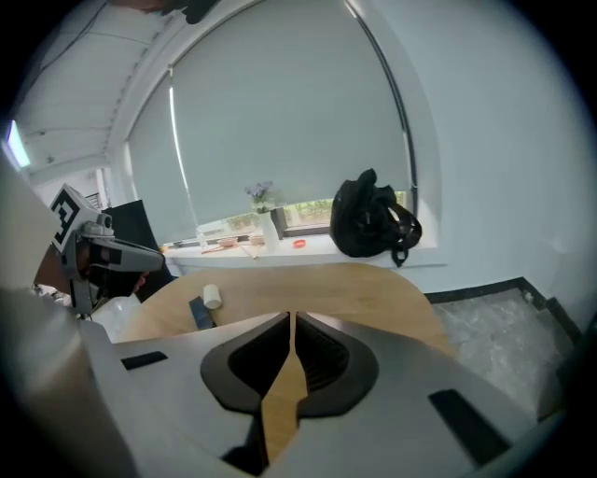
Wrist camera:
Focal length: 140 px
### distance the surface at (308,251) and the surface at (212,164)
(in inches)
~39.1 inches

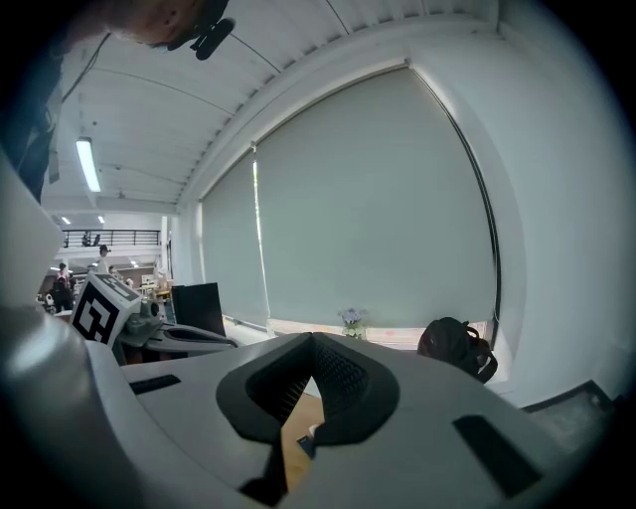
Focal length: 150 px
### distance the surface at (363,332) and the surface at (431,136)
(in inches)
~50.6 inches

